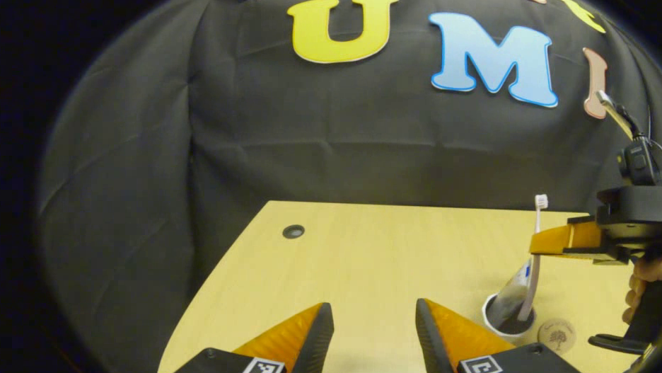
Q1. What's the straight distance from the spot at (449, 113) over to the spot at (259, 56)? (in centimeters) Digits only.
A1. 67.0

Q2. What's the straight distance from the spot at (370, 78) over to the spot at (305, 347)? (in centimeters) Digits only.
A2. 69.7

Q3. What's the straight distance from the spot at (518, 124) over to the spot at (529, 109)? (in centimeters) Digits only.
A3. 8.3

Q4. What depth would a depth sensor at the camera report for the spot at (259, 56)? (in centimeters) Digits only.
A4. 64.9

